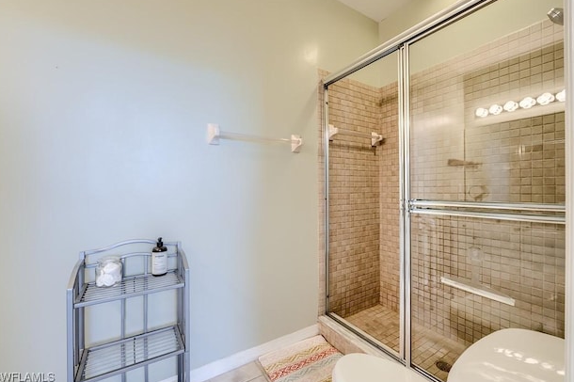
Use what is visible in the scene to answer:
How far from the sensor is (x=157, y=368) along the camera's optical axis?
4.32ft

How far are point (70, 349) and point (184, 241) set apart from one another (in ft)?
1.90

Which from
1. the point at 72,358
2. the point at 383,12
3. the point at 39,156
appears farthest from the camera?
the point at 383,12

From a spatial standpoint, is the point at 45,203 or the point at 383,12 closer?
the point at 45,203

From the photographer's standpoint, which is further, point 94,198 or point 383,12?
point 383,12

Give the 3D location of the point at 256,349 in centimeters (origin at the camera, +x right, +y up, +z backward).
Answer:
(-19, -97, -159)

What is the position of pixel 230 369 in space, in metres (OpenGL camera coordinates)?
(-0.33, -1.02, -1.49)

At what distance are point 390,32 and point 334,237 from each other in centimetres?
178

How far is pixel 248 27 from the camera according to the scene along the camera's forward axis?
5.07 ft

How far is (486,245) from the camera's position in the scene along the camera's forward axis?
1.47 meters

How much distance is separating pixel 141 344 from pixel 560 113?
2.24m

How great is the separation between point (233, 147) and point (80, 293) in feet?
3.16

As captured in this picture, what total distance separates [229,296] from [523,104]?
1929 millimetres

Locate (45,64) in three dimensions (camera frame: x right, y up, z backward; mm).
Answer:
(-1014, 533, -1084)

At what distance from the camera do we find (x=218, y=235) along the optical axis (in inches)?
57.3

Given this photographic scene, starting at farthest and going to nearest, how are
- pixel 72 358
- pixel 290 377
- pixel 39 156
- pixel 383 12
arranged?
1. pixel 383 12
2. pixel 290 377
3. pixel 39 156
4. pixel 72 358

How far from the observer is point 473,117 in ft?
5.00

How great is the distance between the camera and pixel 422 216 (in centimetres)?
150

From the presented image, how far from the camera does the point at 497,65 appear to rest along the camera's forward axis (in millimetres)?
1444

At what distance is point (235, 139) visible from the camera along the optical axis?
1.49 meters

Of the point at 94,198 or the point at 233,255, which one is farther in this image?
the point at 233,255

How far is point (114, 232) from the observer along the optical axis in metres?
1.21

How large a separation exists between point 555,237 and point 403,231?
67 centimetres
